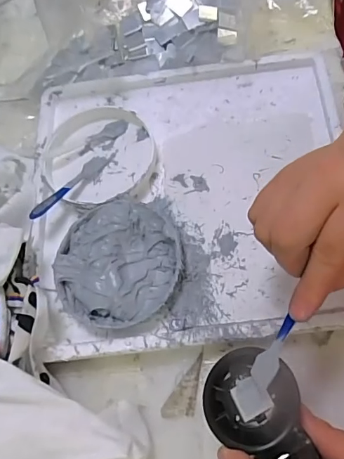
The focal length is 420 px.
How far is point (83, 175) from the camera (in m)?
0.35
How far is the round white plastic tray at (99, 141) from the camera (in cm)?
37.4
